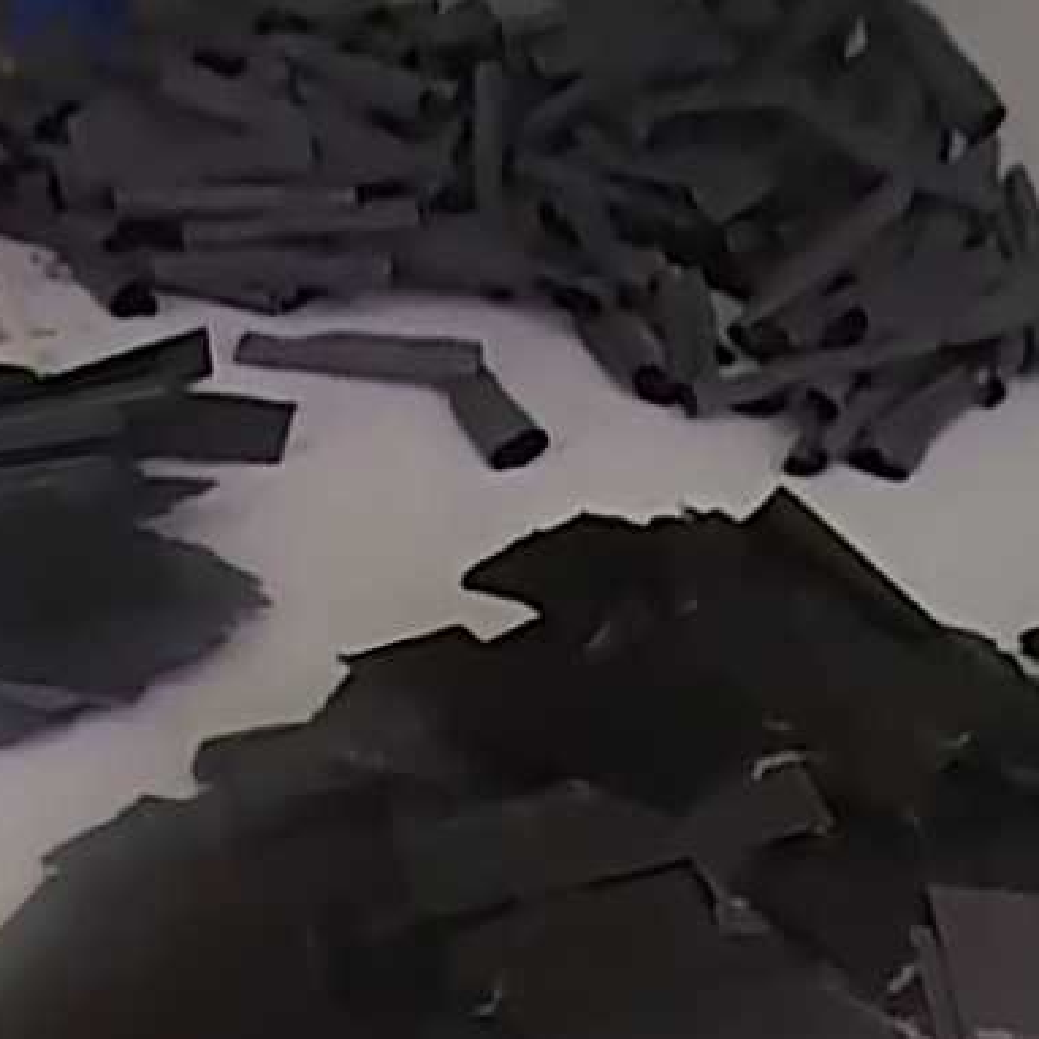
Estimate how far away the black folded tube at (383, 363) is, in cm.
106.5
